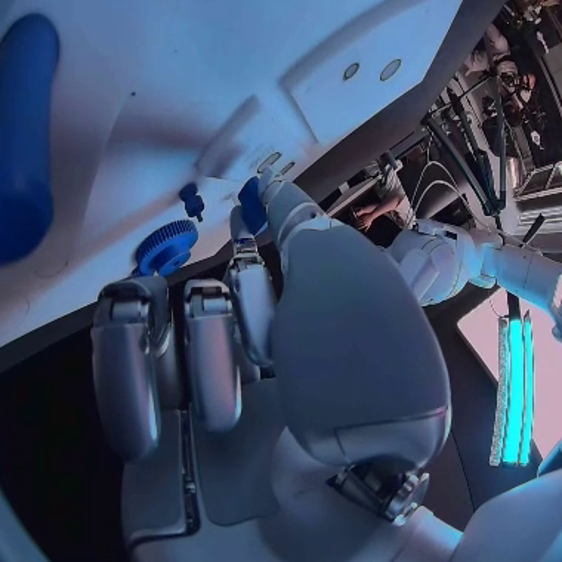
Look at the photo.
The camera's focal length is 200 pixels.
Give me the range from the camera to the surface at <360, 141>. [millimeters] around 276 millimetres
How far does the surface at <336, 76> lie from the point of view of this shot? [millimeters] around 91 millimetres
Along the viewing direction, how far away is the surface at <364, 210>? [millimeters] around 1835 millimetres
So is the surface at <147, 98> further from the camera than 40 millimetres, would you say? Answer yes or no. yes
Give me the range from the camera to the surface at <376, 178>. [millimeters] around 1364 millimetres
